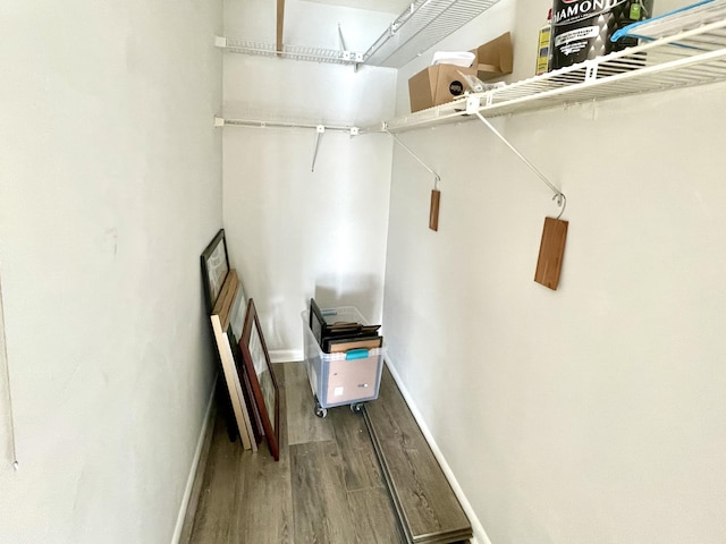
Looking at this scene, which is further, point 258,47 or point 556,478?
point 258,47

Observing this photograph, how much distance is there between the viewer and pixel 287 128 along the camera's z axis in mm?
2691

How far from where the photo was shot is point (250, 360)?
2.04m

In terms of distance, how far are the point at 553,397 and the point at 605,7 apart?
1.01 meters

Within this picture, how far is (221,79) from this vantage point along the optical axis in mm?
2488

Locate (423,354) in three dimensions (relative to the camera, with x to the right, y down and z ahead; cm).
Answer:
(34, 46, 233)

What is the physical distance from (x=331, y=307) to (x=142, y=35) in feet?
7.18

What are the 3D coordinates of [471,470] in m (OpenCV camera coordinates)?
(0.47, 0.85, 1.80)

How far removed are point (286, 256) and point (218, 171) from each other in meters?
0.73

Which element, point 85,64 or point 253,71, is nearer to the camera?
point 85,64

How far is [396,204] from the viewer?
9.21ft

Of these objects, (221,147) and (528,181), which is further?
(221,147)

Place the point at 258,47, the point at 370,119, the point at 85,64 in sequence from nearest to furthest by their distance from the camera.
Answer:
the point at 85,64
the point at 258,47
the point at 370,119

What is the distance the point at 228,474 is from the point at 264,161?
1833mm

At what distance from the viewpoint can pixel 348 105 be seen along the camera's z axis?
2.76 m

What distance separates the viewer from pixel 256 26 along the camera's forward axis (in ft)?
8.16

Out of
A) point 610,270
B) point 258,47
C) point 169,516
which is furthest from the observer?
point 258,47

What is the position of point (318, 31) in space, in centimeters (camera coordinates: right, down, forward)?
(-28, -149, 258)

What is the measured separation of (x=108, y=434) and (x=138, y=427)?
9.0 inches

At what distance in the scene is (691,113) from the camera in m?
0.85

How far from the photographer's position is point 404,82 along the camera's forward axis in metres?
2.66

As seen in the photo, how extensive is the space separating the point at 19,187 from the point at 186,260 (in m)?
1.12

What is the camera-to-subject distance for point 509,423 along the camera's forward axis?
59.0 inches
